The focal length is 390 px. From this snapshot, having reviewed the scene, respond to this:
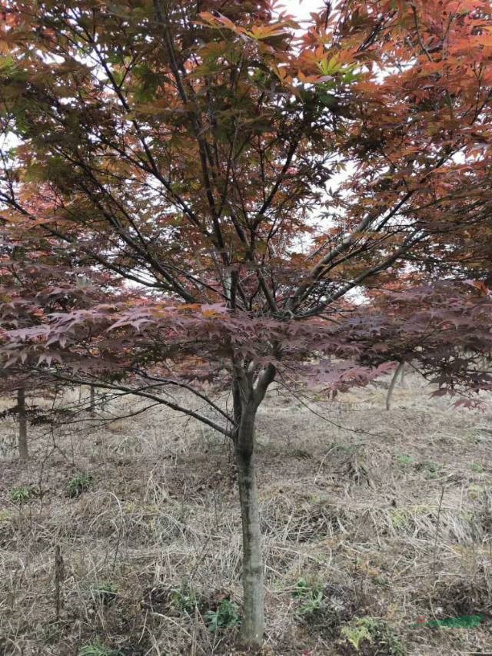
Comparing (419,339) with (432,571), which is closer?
(419,339)

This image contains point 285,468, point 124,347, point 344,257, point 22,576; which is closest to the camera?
point 124,347

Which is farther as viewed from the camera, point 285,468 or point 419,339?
point 285,468

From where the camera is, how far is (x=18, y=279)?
2.04 m

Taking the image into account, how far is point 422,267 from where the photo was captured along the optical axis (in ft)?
7.94

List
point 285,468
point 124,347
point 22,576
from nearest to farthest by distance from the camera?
1. point 124,347
2. point 22,576
3. point 285,468

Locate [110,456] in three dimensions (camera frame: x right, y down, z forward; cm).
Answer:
(-204, 193, 582)

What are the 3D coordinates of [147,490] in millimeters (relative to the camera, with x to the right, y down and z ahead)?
(-1140, 1892, 4512)

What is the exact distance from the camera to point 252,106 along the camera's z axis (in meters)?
1.56

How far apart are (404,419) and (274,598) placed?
17.5 feet

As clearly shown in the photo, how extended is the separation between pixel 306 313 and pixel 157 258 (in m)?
0.98

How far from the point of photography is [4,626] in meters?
2.61

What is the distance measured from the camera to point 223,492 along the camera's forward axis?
4590 mm

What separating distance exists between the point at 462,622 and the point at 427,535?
95 cm

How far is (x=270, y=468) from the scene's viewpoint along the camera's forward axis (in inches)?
204

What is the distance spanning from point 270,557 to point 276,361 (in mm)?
2556

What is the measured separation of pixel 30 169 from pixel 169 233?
82 centimetres

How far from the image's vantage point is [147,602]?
9.42 ft

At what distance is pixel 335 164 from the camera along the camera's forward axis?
2051mm

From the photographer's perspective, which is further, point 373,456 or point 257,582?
point 373,456

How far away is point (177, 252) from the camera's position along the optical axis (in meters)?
2.48

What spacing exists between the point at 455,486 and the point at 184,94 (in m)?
4.86

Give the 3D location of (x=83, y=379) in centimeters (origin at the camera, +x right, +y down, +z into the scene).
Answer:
(-100, 32, 239)
